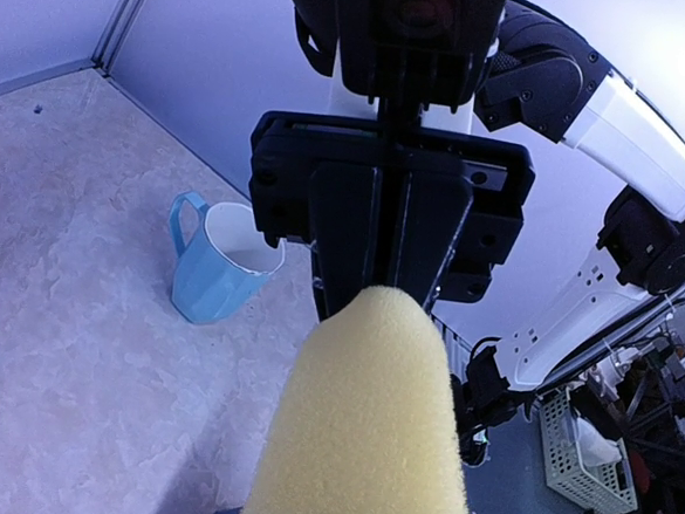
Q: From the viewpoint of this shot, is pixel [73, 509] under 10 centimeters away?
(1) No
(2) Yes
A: 1
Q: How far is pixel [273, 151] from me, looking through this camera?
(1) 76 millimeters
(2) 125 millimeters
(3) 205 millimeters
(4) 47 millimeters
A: 2
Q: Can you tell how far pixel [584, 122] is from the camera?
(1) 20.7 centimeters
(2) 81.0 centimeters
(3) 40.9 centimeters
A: 1
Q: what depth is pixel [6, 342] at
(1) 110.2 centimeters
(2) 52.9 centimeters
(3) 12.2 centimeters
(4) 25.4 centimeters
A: 4
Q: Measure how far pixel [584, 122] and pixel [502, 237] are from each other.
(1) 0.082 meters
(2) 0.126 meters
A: 2
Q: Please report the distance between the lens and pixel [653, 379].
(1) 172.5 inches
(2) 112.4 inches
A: 2
